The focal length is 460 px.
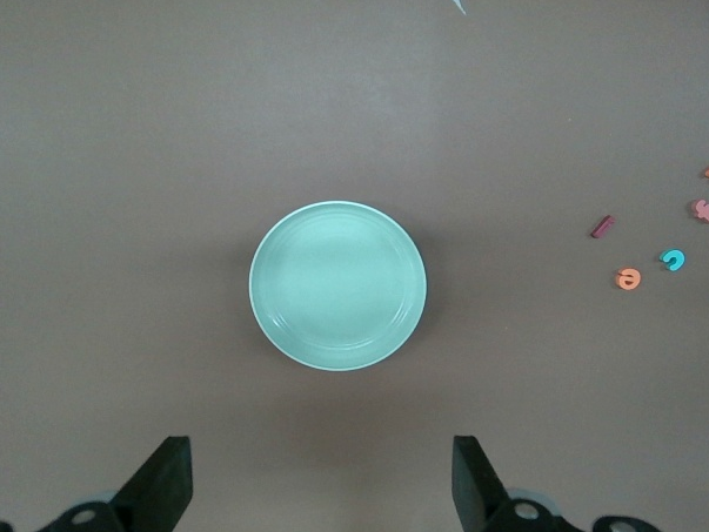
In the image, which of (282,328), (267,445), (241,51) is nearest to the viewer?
(241,51)

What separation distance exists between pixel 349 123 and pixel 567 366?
39.3 centimetres

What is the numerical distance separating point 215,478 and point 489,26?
628 mm

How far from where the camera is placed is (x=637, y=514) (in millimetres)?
613

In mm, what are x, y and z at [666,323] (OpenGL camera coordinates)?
(379, -70, -551)

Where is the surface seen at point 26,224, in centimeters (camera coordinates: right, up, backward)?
(-37.0, 4.6, -50.8)

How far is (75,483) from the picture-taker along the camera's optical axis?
1.916 ft

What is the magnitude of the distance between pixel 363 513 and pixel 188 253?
0.41m

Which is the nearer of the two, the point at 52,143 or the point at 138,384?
the point at 52,143

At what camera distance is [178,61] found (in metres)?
0.47

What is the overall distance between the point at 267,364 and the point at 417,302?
0.20m

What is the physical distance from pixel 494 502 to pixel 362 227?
0.41 meters

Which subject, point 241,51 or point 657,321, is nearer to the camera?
point 241,51

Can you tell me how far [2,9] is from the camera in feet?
1.51

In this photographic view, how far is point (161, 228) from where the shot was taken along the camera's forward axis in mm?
513

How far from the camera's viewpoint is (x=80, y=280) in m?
0.52

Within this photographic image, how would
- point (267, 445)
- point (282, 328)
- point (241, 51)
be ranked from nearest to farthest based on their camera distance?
point (241, 51)
point (282, 328)
point (267, 445)

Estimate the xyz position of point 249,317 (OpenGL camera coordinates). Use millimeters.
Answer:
(-124, -62, -539)

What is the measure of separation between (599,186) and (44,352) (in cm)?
68.1

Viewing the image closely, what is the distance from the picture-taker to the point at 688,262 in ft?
1.75

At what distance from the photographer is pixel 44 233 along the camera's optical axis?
0.51 metres

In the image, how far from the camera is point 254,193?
1.662ft

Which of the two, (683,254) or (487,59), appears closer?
(487,59)
